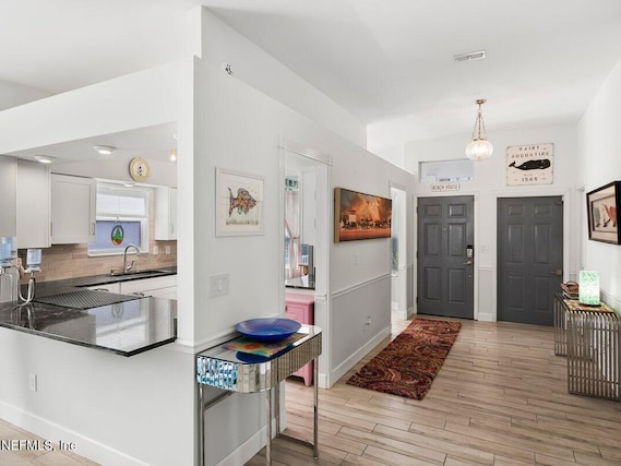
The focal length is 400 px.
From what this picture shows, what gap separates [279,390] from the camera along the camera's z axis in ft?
9.18

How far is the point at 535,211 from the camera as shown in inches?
237

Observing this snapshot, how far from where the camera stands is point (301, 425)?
2.98m

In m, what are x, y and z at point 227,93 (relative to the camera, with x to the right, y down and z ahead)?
(-0.48, -0.81, 2.29)

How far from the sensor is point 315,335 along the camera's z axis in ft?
8.22

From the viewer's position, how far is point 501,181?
243 inches

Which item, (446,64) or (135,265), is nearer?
(446,64)

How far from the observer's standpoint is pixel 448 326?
5.85m

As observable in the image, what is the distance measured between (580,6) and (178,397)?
3607mm

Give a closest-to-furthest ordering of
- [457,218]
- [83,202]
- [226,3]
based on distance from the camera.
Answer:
[226,3] → [83,202] → [457,218]

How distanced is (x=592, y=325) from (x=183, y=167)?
3530mm

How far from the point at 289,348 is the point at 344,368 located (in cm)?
194

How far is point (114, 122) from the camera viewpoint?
233 cm

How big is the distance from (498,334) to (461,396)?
7.88 feet

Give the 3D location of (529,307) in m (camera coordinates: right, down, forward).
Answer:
(3.32, 1.12, 6.05)

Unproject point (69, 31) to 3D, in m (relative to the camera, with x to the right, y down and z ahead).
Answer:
(-1.81, -1.52, 2.97)

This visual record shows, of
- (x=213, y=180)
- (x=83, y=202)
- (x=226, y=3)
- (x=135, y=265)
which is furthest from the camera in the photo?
(x=135, y=265)

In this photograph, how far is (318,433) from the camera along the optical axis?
9.19 ft

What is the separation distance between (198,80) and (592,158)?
15.1 feet

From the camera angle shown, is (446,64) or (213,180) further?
(446,64)

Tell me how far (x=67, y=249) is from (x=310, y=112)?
3.04m

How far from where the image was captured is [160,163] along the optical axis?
5121 mm
